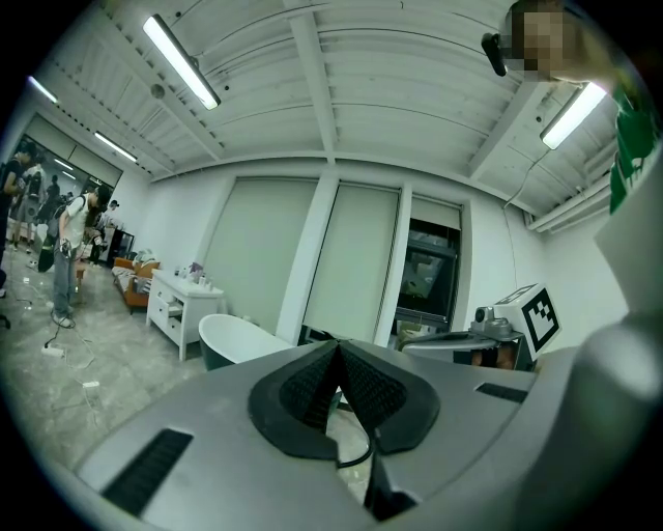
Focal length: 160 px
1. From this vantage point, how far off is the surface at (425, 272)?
approx. 1.7 meters
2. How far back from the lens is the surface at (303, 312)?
approx. 1.7 meters
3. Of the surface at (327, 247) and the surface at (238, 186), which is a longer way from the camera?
the surface at (238, 186)
